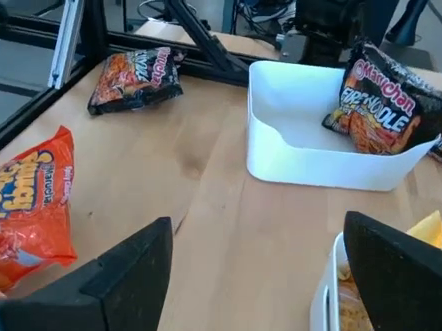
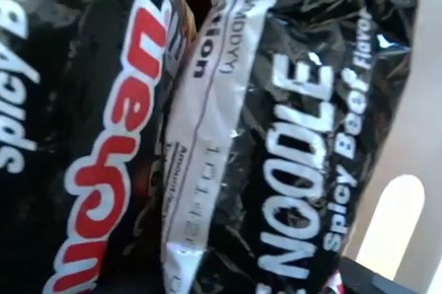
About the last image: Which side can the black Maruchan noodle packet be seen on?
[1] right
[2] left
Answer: 1
